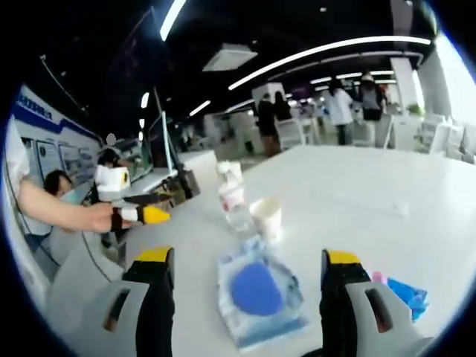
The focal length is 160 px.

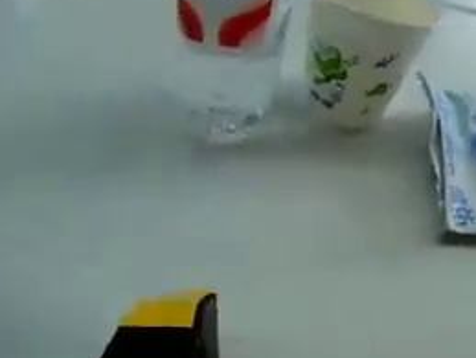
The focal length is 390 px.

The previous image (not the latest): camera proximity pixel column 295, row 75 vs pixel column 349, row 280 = pixel column 349, row 280
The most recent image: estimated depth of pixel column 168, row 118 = 0.7 ft
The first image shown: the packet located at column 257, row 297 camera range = 0.6 ft
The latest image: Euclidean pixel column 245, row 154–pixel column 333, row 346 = 0.4 ft
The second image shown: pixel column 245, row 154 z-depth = 0.7 ft
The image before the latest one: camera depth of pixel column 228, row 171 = 1.2 ft
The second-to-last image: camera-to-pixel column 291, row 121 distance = 8.2 ft
